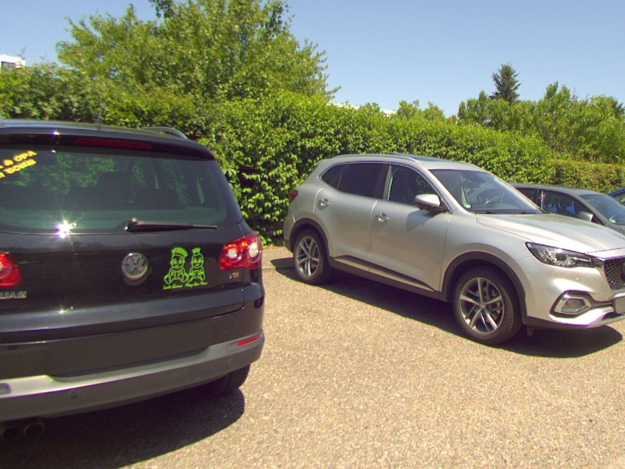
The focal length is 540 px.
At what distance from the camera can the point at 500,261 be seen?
466 centimetres

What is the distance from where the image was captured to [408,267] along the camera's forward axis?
18.3ft

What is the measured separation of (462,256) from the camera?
5.02m

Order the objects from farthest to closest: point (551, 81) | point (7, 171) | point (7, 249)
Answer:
point (551, 81)
point (7, 171)
point (7, 249)

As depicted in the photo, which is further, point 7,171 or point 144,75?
point 144,75

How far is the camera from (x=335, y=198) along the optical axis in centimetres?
655

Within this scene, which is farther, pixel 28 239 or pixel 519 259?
pixel 519 259

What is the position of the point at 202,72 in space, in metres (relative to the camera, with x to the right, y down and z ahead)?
(-1.94, -2.77, 9.76)

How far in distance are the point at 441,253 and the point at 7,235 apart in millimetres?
3757

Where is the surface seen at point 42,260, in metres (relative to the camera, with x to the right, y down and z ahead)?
(-1.11, 0.10, 2.41)

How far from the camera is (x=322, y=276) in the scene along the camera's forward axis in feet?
22.4

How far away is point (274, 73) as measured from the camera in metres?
10.1

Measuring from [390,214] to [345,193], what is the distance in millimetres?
875

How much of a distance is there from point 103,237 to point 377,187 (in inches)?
156

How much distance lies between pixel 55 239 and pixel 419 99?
44648 millimetres

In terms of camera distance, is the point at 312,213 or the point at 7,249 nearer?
the point at 7,249

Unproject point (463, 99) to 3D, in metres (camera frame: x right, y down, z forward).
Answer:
(5.61, -4.77, 19.29)

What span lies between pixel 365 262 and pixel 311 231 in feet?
3.79

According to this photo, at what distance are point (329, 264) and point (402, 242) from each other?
135 centimetres

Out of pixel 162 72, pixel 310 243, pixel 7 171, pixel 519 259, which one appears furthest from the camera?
pixel 162 72

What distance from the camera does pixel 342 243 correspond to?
21.1 ft

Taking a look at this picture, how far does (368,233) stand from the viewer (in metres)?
6.07

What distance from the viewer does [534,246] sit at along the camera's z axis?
4.53 meters
